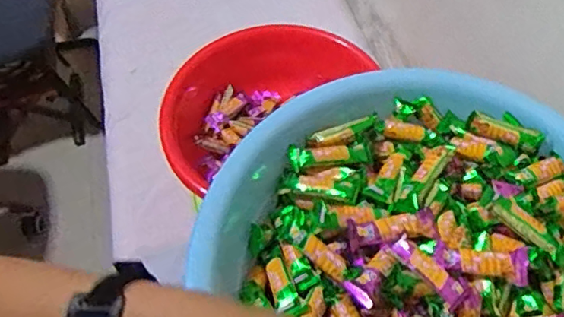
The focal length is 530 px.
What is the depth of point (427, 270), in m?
0.496
